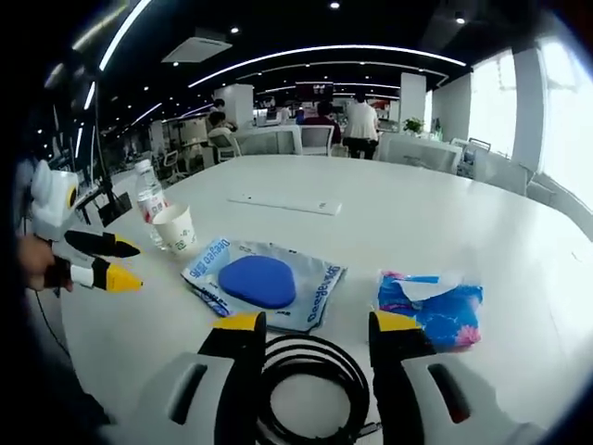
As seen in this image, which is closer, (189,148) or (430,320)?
(430,320)

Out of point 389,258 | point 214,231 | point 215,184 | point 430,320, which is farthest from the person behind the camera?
point 215,184

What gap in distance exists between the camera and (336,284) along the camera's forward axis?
25.4 centimetres

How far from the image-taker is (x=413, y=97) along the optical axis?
362.3cm

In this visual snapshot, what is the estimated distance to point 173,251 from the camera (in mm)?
276

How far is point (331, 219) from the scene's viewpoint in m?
0.405

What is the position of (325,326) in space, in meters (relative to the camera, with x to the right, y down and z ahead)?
(0.014, 0.112, 0.199)

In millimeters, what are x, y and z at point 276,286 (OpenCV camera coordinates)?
(-47, 76, 241)

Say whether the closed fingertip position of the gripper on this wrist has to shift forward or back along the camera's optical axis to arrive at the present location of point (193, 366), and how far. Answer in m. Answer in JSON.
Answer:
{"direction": "back", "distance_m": 0.072}

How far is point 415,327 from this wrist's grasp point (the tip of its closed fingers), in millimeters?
63

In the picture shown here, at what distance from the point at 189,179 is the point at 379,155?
3.102 feet

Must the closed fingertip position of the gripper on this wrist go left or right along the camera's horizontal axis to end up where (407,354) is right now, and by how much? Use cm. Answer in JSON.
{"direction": "right", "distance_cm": 2.6}

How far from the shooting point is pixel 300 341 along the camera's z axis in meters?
0.183

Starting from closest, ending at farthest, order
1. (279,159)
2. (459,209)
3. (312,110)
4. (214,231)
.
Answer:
1. (214,231)
2. (459,209)
3. (279,159)
4. (312,110)

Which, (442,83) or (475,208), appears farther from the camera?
(442,83)

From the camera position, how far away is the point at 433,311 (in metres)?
0.170

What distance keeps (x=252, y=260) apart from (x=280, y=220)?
0.471 feet

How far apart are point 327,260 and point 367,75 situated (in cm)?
601.0

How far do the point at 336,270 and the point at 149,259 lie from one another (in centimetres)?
36.0

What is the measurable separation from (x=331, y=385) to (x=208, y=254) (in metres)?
0.249

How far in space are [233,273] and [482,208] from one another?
705mm

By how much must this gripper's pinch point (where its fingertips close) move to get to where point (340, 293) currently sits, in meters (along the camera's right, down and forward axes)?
(0.024, 0.031, 0.114)

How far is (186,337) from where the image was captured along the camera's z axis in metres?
0.171

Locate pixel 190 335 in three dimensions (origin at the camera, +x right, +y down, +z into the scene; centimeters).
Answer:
(-14.8, 13.1, 17.5)

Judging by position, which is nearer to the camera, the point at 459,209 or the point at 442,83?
the point at 459,209

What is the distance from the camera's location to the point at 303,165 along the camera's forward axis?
2.645 ft

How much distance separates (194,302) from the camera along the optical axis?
0.718 feet
